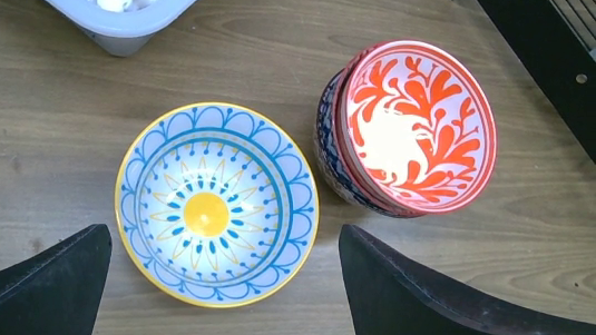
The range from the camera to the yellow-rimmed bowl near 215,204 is 0.298m.
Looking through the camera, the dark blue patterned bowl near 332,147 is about 0.275m away.
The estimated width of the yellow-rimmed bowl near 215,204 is 0.121m.
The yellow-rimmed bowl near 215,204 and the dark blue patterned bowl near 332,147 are 0.087m apart.
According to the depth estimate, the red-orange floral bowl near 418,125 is 0.322m from the camera.
